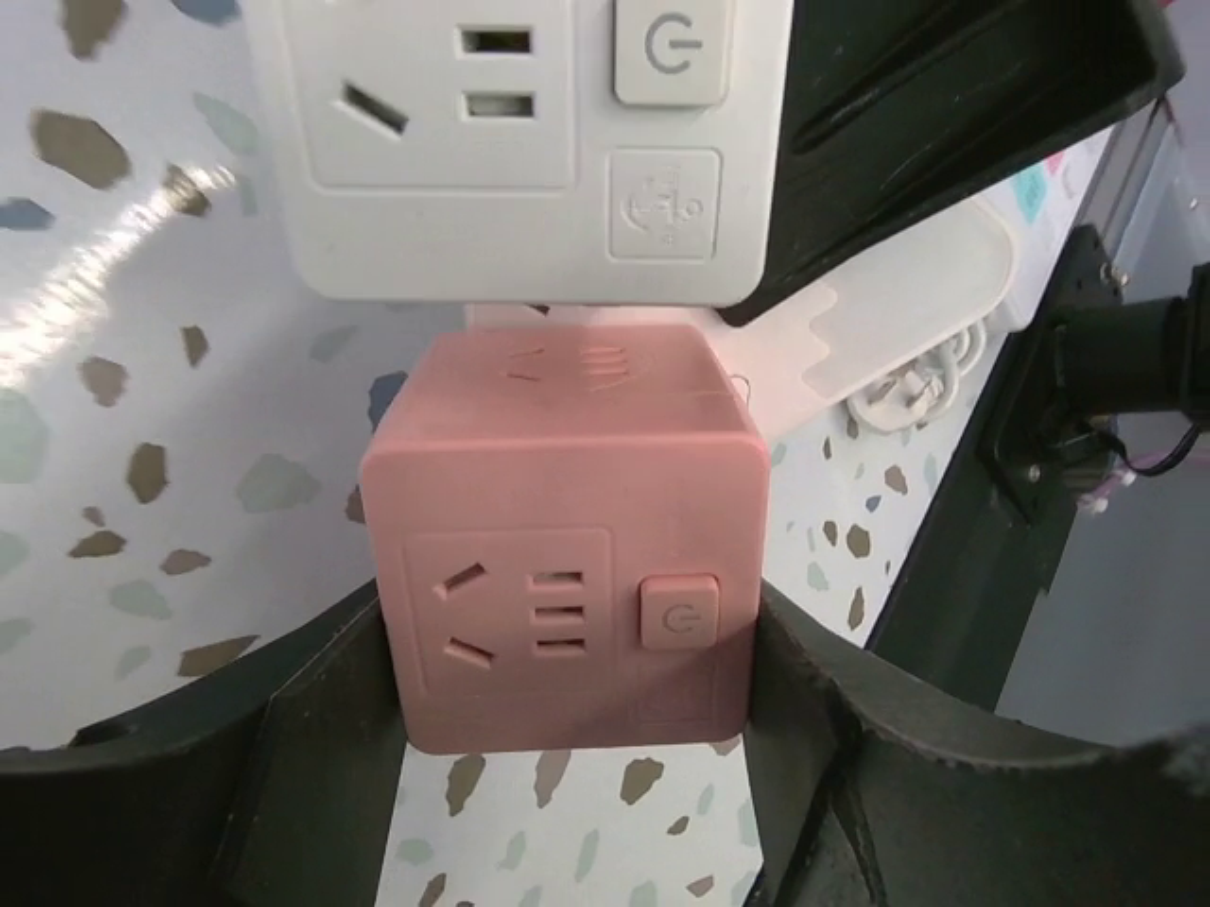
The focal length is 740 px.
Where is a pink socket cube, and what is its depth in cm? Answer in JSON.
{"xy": [564, 480], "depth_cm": 10.1}
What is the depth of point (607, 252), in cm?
9.6
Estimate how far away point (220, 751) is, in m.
0.07
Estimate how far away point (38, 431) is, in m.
0.16
